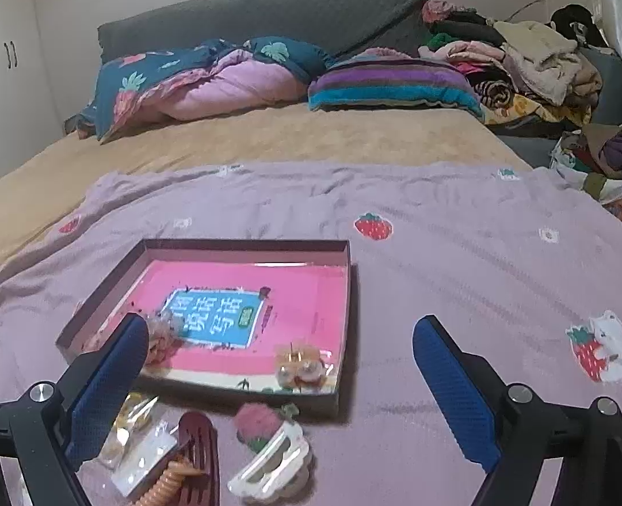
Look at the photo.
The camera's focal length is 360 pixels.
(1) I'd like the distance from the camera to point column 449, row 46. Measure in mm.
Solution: 1371
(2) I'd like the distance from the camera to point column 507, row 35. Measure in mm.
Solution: 1380
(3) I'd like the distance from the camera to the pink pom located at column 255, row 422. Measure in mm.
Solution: 256
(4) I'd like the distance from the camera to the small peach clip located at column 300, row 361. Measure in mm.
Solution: 307
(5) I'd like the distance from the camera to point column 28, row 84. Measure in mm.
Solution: 1826
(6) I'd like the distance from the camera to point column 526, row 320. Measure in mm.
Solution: 334
